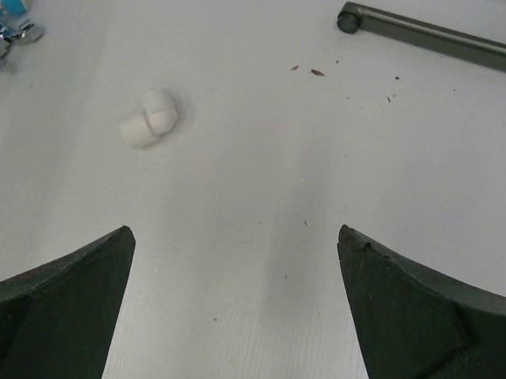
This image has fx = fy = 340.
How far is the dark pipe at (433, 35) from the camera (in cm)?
31.3
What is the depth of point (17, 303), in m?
0.072
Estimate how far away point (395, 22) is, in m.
0.334
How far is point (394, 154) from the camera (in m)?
0.324
